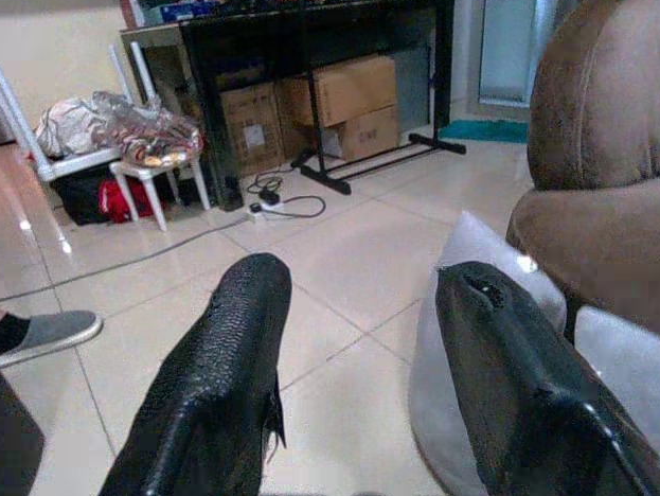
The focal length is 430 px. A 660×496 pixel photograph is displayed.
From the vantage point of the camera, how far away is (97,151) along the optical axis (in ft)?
5.580

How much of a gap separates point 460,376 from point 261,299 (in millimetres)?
42

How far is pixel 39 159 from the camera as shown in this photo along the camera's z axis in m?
1.585

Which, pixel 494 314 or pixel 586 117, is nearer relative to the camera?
pixel 494 314

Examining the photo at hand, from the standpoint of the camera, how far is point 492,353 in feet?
0.233

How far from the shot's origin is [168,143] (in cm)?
151.5

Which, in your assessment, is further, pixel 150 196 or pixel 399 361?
pixel 150 196

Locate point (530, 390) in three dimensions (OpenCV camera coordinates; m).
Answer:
(0.029, 0.020, 0.062)

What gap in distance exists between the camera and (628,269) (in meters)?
0.516

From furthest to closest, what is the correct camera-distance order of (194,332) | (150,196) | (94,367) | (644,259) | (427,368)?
(150,196), (94,367), (427,368), (644,259), (194,332)

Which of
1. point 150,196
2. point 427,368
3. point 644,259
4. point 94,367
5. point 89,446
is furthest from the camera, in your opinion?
point 150,196

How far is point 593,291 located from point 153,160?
4.598ft

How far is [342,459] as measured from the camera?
2.507 ft

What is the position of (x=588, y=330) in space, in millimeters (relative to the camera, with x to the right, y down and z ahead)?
(286, 91, 475)

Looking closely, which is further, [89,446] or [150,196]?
[150,196]

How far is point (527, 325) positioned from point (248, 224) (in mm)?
1571

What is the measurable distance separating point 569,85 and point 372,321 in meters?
0.646

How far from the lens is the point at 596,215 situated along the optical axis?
0.615 meters

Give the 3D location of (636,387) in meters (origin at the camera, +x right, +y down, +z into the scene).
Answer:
(0.299, 0.136, 0.419)

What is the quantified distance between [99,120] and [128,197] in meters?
0.318

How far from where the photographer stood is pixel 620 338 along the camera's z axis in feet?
1.479

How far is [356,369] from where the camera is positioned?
0.939 metres

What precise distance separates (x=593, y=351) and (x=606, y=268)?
125 millimetres
